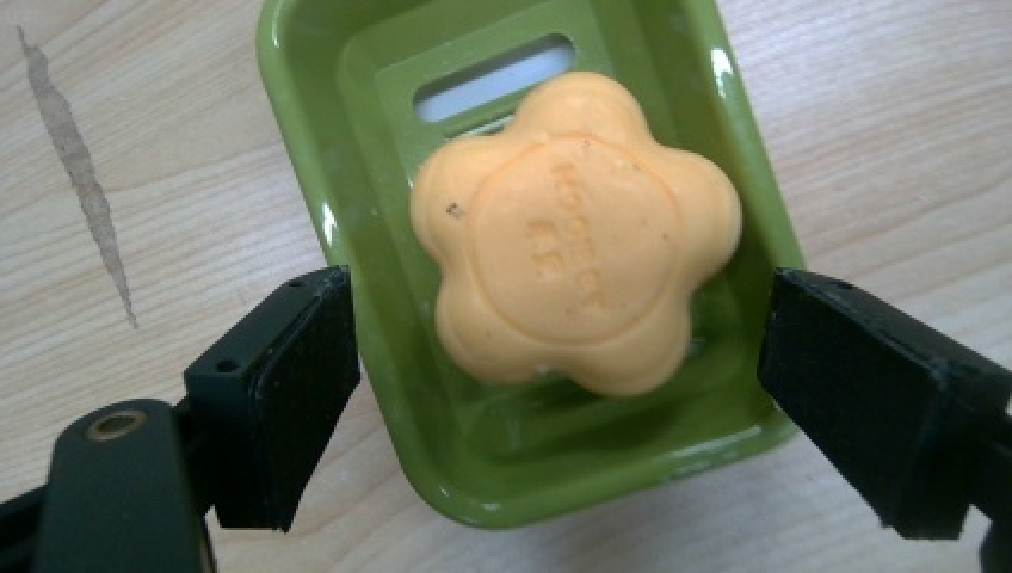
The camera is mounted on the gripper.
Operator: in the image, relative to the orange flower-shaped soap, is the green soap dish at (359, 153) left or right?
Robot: left
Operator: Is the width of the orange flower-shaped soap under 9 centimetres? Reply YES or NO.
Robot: YES
